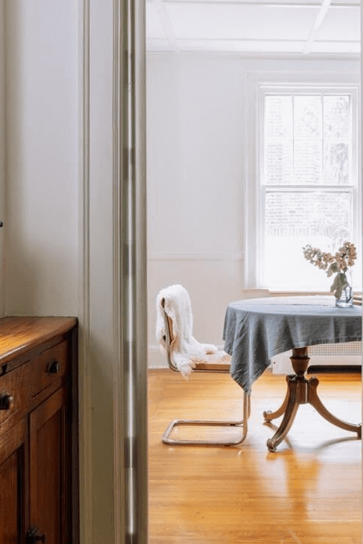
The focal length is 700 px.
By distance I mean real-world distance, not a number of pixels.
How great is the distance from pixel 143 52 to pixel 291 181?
384cm

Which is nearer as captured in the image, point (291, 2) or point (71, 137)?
point (71, 137)

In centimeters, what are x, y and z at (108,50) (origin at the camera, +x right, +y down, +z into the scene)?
(-23, -69, 218)

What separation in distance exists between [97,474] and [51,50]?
1.34 m

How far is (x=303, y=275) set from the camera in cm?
598

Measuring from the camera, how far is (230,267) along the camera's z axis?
19.7 ft

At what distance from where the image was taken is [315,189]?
594 cm

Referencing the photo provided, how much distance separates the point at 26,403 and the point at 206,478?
6.10 ft

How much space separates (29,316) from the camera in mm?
2260

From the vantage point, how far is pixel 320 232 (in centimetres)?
596

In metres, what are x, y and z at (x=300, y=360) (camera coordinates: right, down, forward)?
(0.69, 0.51, 4.02)

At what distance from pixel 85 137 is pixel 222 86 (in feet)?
13.0

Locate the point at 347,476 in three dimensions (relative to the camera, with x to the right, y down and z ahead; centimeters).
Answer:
(80, 99, 339)

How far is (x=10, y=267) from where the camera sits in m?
2.28

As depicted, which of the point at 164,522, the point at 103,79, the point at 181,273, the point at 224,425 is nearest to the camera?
the point at 103,79

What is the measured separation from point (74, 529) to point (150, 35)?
163 inches

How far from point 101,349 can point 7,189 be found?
0.59m

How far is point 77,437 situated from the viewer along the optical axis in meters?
2.27

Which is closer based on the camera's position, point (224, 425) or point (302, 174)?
point (224, 425)

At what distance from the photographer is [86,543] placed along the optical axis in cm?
227

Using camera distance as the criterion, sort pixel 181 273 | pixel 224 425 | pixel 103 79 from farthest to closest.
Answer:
pixel 181 273 > pixel 224 425 > pixel 103 79

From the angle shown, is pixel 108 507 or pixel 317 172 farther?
pixel 317 172

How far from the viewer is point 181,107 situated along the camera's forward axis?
5.95 meters
